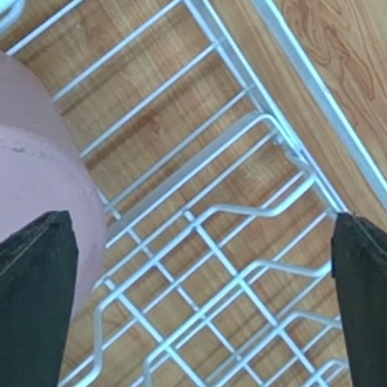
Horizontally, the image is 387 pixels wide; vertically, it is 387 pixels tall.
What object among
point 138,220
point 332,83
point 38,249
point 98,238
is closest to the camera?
point 38,249

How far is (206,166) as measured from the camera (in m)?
0.385

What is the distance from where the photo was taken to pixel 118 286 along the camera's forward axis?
37.9cm

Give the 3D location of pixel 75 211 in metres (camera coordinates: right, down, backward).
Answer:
(-0.030, 0.004, -0.183)

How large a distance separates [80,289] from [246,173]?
21.7cm

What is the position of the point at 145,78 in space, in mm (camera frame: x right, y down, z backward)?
(-24, -59, -362)

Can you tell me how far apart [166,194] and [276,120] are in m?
0.085

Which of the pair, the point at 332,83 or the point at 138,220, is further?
the point at 332,83

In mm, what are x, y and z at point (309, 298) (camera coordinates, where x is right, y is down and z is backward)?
(70, 62, -430)

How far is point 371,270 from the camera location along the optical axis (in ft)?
0.377

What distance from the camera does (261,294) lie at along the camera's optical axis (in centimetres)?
41.5

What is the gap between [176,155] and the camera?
37.8cm

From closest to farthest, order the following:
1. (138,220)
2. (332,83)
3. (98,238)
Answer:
(98,238) < (138,220) < (332,83)

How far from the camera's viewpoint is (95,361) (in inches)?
15.00

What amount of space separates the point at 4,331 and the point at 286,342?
32.2 centimetres

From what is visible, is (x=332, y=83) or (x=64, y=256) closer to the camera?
(x=64, y=256)

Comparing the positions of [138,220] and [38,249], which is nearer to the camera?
[38,249]

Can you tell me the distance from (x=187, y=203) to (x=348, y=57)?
124mm

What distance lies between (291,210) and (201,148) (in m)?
0.068

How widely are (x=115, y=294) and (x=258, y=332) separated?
9.3 cm

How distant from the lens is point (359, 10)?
397 mm

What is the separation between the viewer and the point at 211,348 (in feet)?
1.332

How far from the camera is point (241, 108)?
0.385m
